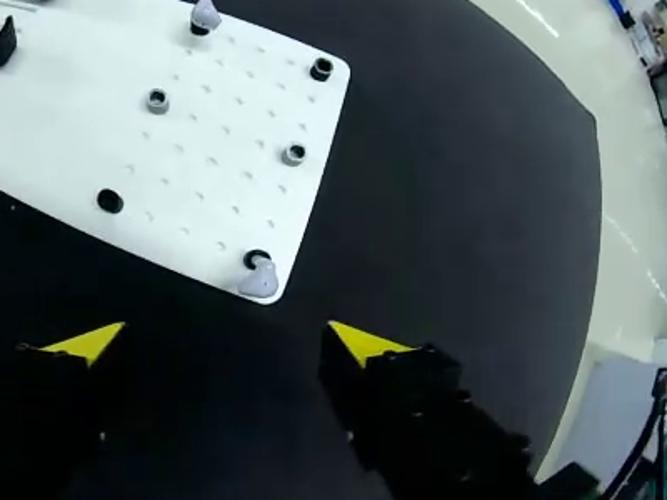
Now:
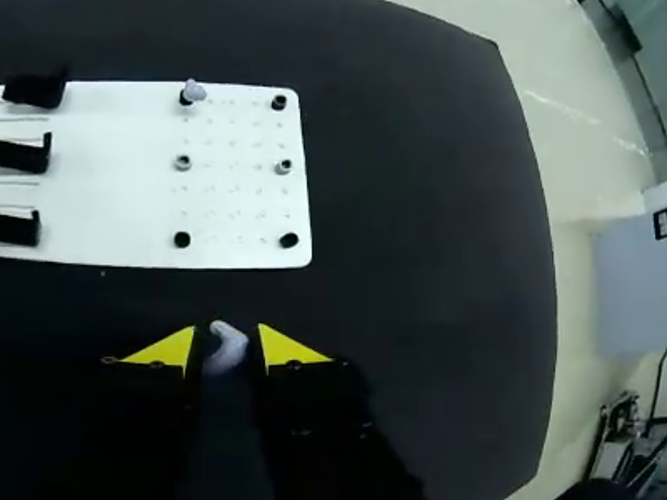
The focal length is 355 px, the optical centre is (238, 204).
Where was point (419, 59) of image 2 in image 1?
[512, 97]
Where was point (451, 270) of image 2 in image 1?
[461, 374]
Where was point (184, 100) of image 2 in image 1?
[194, 26]
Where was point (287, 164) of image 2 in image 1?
[300, 152]
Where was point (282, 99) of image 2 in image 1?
[327, 66]
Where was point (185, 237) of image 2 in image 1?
[114, 199]
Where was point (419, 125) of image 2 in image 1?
[491, 174]
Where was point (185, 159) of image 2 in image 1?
[162, 97]
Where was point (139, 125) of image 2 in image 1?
[128, 42]
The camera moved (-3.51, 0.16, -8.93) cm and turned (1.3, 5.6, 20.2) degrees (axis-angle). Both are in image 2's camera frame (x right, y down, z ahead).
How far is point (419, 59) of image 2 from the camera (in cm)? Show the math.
In image 1: (512, 97)
Lens distortion: too large to triangulate
Depth ≈ 36.7 cm
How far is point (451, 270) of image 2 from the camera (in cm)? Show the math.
In image 1: (461, 374)
Lens distortion: too large to triangulate
Depth ≈ 29.7 cm
